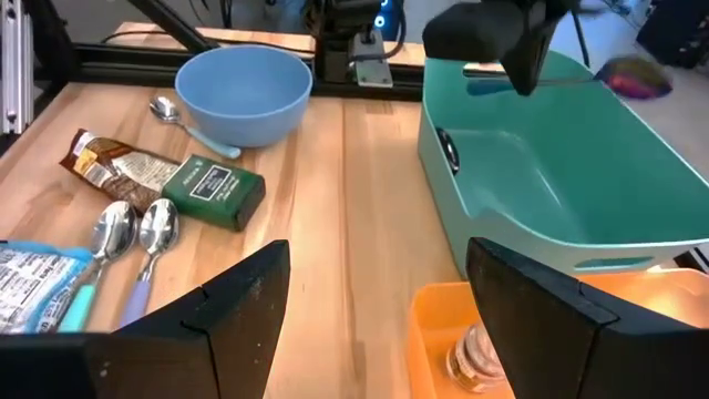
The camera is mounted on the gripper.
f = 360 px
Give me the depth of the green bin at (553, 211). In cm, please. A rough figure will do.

About 41 cm.

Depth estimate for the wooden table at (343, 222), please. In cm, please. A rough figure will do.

About 37 cm.

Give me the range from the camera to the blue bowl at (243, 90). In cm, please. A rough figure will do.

About 46 cm.

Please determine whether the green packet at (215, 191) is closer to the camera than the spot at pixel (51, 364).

No.

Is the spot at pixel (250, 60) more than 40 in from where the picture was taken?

No.

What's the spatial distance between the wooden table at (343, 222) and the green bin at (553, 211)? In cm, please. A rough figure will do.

About 24 cm.

